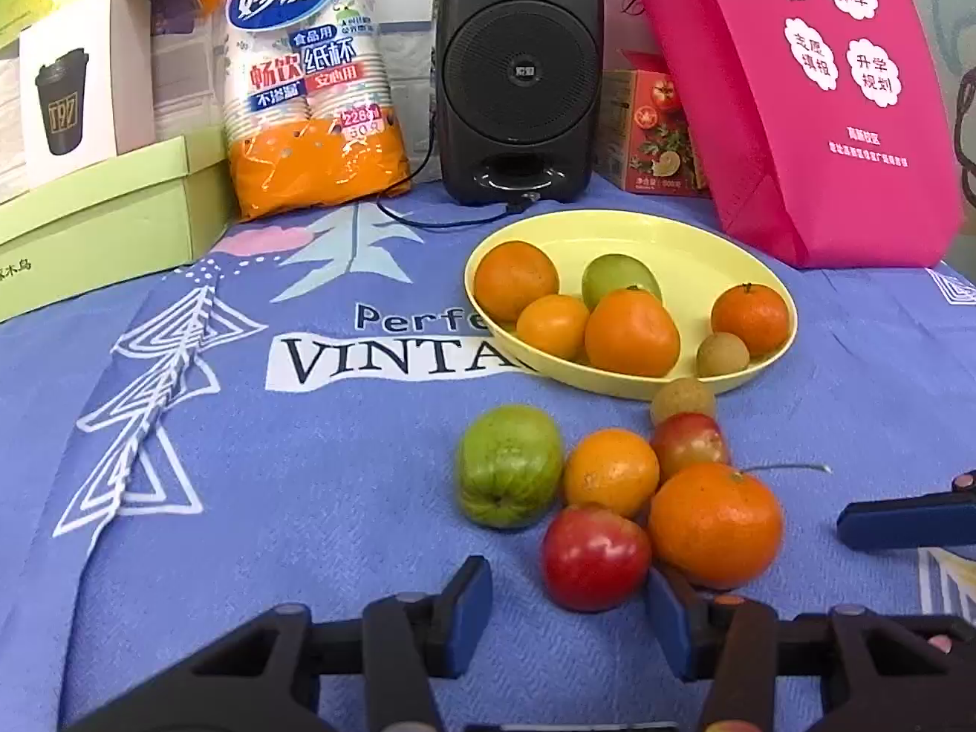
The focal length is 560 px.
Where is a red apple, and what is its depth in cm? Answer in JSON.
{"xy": [595, 558], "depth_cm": 14.9}
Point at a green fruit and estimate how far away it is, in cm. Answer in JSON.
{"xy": [508, 467], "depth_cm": 17.2}
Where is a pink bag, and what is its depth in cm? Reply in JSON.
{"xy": [824, 99], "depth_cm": 35.7}
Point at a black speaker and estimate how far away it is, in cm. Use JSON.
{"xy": [519, 77], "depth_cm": 34.6}
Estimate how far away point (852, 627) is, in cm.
8.7
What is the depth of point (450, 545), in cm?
17.2
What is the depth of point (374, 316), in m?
0.270
